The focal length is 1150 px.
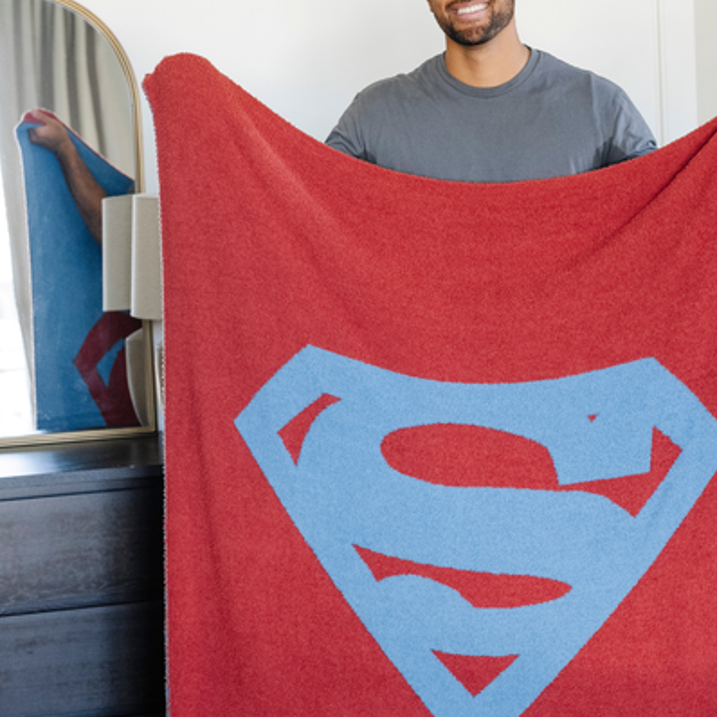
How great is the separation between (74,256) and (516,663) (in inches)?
50.8

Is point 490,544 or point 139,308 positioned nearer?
point 490,544

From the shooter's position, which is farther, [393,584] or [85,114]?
[85,114]

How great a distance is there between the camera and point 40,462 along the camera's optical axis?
87.1 inches

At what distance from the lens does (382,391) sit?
1780 mm

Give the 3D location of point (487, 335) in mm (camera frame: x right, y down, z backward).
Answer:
(199, -34, -1773)

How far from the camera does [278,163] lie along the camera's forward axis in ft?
5.91

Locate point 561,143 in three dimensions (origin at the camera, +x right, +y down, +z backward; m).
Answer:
(0.36, -0.38, -2.04)

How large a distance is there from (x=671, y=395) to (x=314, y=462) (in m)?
0.56

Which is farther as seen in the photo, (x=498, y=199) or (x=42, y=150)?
(x=42, y=150)

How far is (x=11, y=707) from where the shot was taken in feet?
6.72

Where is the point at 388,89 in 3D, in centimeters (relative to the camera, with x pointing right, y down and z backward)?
(6, -50, -216)

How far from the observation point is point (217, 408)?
1.80 meters

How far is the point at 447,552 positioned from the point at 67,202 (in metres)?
1.19

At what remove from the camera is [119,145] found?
2.46 m

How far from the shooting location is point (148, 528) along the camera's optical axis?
212cm

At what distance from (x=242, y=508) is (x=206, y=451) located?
11 cm

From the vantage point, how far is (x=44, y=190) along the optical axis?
7.97 ft

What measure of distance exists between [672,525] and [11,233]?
1.47 m

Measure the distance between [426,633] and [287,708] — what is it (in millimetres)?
252

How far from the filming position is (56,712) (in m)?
2.07
